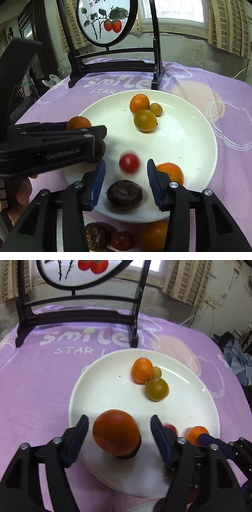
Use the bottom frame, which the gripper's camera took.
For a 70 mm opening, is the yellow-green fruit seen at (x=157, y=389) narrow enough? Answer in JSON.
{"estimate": true}
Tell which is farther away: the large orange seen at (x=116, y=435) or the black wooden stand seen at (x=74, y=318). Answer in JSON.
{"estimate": "black wooden stand"}
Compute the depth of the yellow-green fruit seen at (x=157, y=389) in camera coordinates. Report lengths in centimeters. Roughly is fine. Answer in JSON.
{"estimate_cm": 18}
